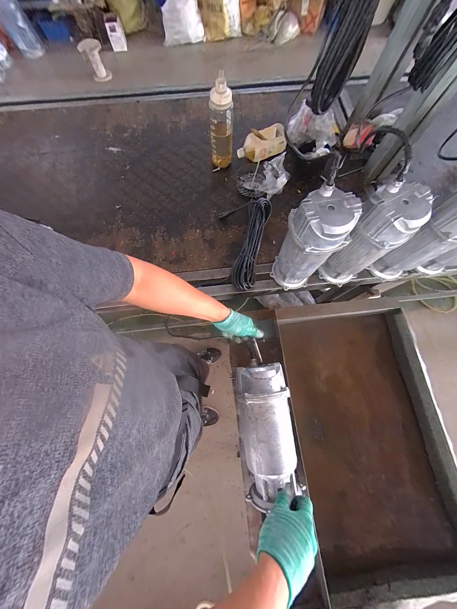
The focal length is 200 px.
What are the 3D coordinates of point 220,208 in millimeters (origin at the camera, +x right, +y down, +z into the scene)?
(-30, -383, 777)

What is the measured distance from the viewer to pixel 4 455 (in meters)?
0.129

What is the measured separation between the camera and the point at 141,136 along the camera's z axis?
0.927 meters

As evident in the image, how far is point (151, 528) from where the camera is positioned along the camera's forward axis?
1194 mm

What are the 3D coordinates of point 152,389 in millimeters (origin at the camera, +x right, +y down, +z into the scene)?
(-123, 138, 317)

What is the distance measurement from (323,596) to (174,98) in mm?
1870

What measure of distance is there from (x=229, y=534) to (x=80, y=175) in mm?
1956

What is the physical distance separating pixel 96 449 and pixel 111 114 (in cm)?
133.7

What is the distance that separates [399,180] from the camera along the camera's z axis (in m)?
0.405

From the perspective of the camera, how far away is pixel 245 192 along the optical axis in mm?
772

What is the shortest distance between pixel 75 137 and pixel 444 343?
2597 mm

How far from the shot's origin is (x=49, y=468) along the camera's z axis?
0.489 feet

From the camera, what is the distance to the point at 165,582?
3.552ft

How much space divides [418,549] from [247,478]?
523 millimetres

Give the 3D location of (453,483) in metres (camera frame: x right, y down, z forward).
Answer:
(0.645, 0.511, 0.560)

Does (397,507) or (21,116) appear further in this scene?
(21,116)

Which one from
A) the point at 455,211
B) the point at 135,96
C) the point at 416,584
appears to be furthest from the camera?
the point at 135,96

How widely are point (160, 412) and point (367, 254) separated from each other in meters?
0.583

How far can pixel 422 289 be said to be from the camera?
1.539m

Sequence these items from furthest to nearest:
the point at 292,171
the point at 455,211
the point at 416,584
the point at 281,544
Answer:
the point at 292,171 → the point at 416,584 → the point at 455,211 → the point at 281,544

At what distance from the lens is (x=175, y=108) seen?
955mm

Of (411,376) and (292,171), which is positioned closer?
(411,376)

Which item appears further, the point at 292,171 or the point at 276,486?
the point at 292,171
